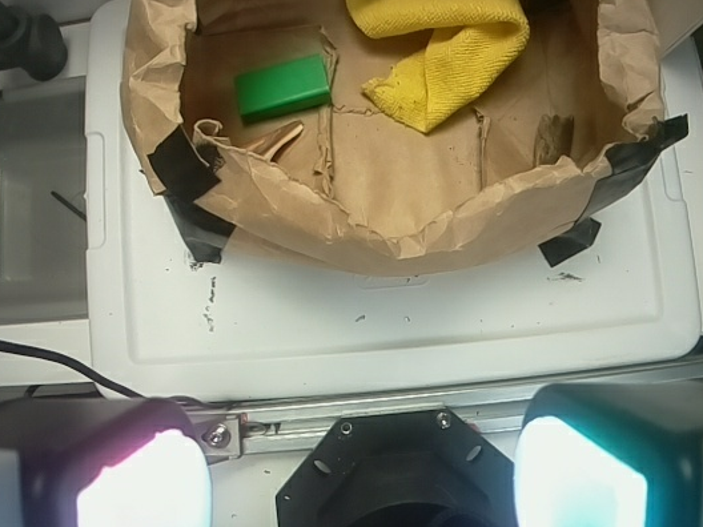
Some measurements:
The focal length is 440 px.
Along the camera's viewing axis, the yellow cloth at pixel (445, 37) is 0.282 m out.
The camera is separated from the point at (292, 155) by 0.297 m.
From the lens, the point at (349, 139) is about 0.301 m away.
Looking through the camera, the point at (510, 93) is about 0.301 m away.
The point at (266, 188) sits 0.179 m from the camera.
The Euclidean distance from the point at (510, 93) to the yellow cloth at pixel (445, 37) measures 0.060 m.
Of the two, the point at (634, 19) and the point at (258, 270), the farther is the point at (258, 270).
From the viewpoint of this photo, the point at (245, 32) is 0.303 m away.
